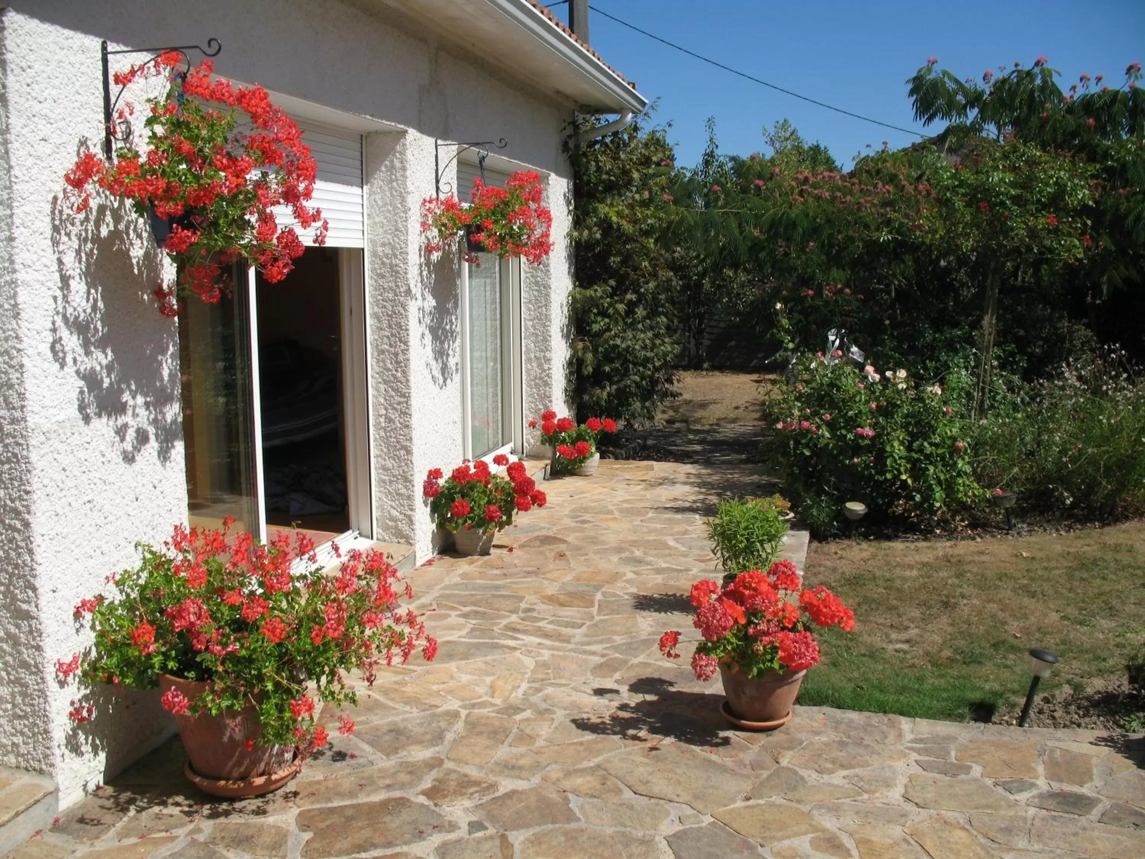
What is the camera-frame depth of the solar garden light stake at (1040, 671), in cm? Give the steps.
Edge pixels: (1036, 648), (1025, 726)
Real size parallel to the image plane ≈ 38.1 cm
Size in pixels = √((1036 − 1025)² + (726 − 648)²) = 79 px
Focal length ≈ 1030 px
Distance = focal length × real size ÷ size in pixels = 1030 × 38.1 ÷ 79 = 496.7 cm
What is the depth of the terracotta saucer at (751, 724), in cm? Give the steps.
Edge pixels: (720, 709), (790, 719)
Real size parallel to the image plane ≈ 33.5 cm
Size in pixels = √((790 − 720)² + (719 − 709)²) = 71 px
Distance = focal length × real size ÷ size in pixels = 1030 × 33.5 ÷ 71 = 486.0 cm
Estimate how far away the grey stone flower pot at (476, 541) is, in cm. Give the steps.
Edge pixels: (452, 535), (493, 539)
Real size parallel to the image plane ≈ 31.4 cm
Size in pixels = √((493 − 452)² + (539 − 535)²) = 41 px
Distance = focal length × real size ÷ size in pixels = 1030 × 31.4 ÷ 41 = 788.8 cm
